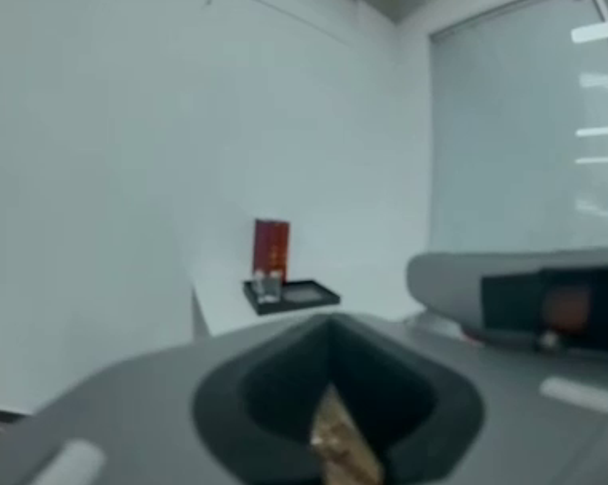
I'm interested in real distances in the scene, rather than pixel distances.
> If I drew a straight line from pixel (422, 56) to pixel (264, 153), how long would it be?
around 1.285 metres
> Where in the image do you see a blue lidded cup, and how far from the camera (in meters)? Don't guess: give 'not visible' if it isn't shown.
not visible
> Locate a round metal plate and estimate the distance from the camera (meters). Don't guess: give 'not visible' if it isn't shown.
not visible
